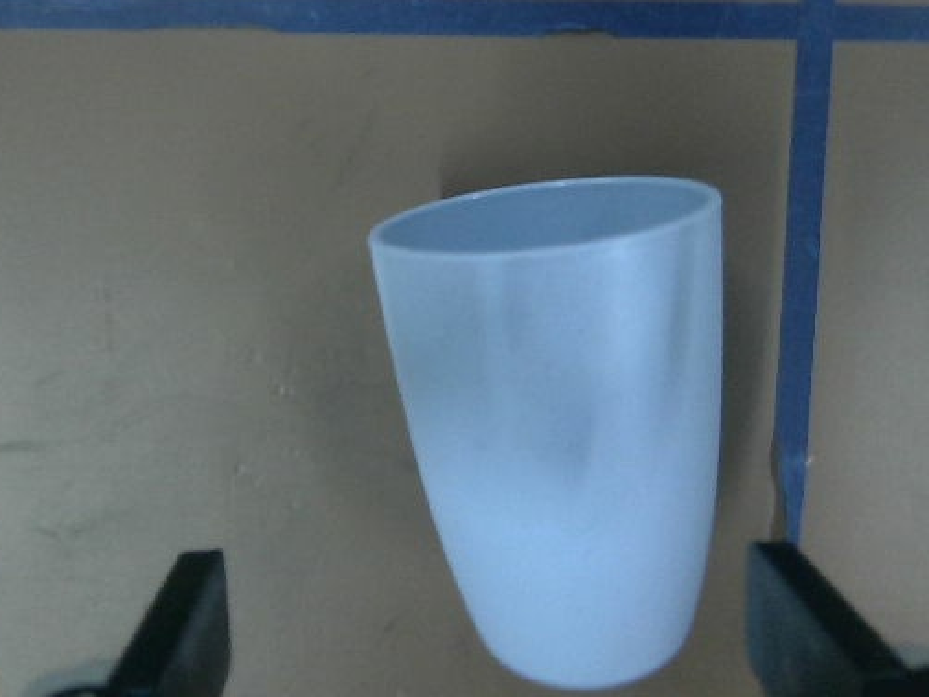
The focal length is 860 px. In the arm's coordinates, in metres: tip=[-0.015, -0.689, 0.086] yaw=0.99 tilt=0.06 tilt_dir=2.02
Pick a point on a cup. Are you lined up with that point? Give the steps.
Cup: at (561, 440)
Where the gripper would land: (471, 522)
Error right in the image ≈ 0.017 m
Error up in the image ≈ 0.021 m
Image right, in the arm's axes = (cos(yaw), sin(yaw)) = (cos(0.99), sin(0.99)) = (0.549, 0.836)
Image up, in the arm's axes = (-sin(yaw), cos(yaw)) = (-0.836, 0.549)
Move = error right × image right + error up × image up = 0.017 × (0.549, 0.836) + 0.021 × (-0.836, 0.549) = (-0.008, 0.026) m
Target = tip + move = (-0.015, -0.689) + (-0.008, 0.026) = (-0.023, -0.663) m
Length of the move = √((-0.008)² + 0.026²) = 0.027 m
Lined up (within 0.02 m)? 0.027 ≥ 0.02, so no
